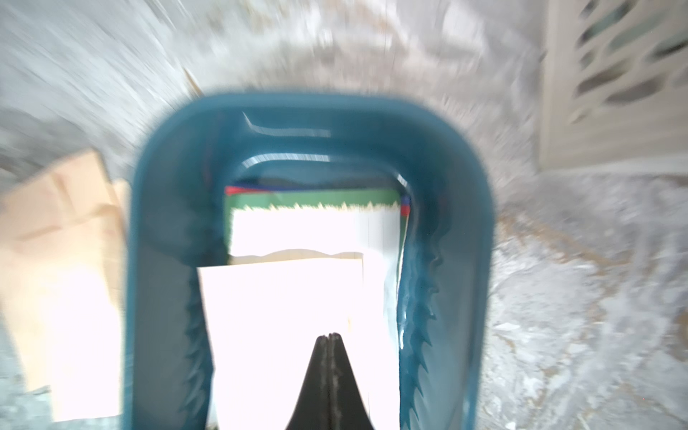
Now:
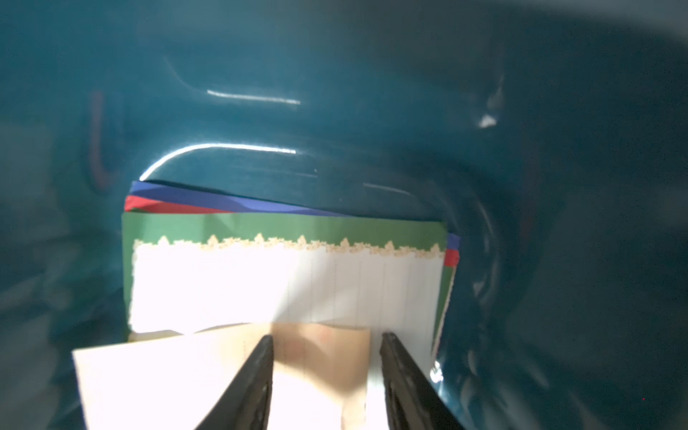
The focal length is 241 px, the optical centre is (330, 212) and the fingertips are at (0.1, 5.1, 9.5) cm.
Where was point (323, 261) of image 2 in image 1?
[333, 215]
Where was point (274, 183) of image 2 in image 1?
[303, 173]
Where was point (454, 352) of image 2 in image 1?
[411, 267]
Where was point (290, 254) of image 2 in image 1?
[314, 212]
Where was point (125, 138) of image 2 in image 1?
[226, 158]
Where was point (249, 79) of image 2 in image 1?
[290, 124]
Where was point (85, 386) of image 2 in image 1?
[204, 288]
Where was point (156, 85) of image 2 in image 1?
[244, 131]
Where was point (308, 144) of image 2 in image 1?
[320, 152]
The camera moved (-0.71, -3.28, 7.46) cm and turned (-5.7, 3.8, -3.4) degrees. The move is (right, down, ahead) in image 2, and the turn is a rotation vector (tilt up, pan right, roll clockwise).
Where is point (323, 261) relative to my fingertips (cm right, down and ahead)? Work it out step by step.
In image 1: (333, 215)
Lens distortion: small
With the camera's turn undone = (333, 215) rotated by (5.7, -3.8, 3.4) degrees = (318, 191)
Parallax in y = 191 - 261 = -70 px
Pixels from centre = 191 - 212 = -21 px
Depth = (focal length * move down - pixels from centre * move ahead) / parallax = (241 * (-3.28) - (-21) * 7.46) / (-70) = (-790.48 - (-156.66)) / (-70) = -633.82 / (-70) = 9.1 cm
Right of the camera = (x - centre x) * depth / focal length = (323 - 330) * 9.1 / 241 = -0.3 cm
Down from the camera = (y - centre y) * depth / focal length = (261 - 212) * 9.1 / 241 = 1.9 cm
From the fingertips = (right, down, depth) - fingertips = (-0.3, 1.9, 9.1) - (0.1, 5.1, 9.5) = (-0.4, -3.2, -0.4) cm
Would the fingertips close on that exact spot? no
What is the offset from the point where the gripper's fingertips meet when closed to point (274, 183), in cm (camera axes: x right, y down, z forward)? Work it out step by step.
In image 1: (303, 173)
Lens distortion: small, but non-square pixels can throw off triangulation
Depth by eye ~ 9.2 cm
Right of the camera = (x - centre x) * depth / focal length = (274 - 330) * 9.2 / 241 = -2.1 cm
Down from the camera = (y - centre y) * depth / focal length = (183 - 212) * 9.2 / 241 = -1.1 cm
From the fingertips = (right, down, depth) - fingertips = (-2.1, -1.1, 9.2) - (0.1, 5.1, 9.5) = (-2.2, -6.2, -0.3) cm
Would the fingertips close on that exact spot? no
